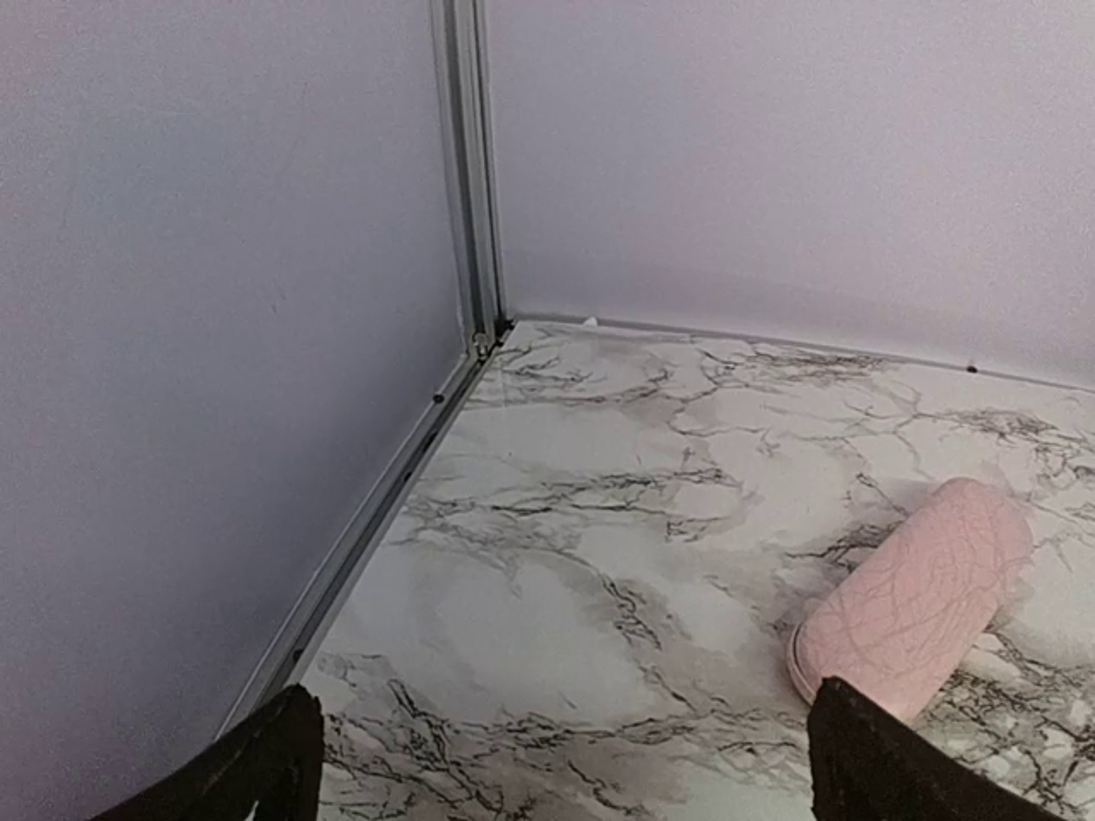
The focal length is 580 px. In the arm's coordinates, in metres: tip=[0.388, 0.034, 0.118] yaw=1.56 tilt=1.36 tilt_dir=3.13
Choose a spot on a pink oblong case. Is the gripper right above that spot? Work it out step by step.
Pink oblong case: at (902, 620)
Spot straight below the gripper: below the picture
Offset right in the picture: about 0.127 m
Offset up in the picture: about 0.059 m
Picture right, in the arm's axes = (cos(yaw), sin(yaw)) = (cos(1.56), sin(1.56)) = (0.011, 1.000)
Picture up, in the arm's axes = (-sin(yaw), cos(yaw)) = (-1.000, 0.011)
Move = offset right * picture right + offset up * picture up = 0.127 * (0.011, 1.000) + 0.059 * (-1.000, 0.011) = (-0.058, 0.128) m
Target = tip + move = (0.388, 0.034) + (-0.058, 0.128) = (0.330, 0.162) m
Length of the move = sqrt((-0.058)^2 + 0.128^2) = 0.141 m
Lined up (within 0.02 m)? 0.141 >= 0.02, so no
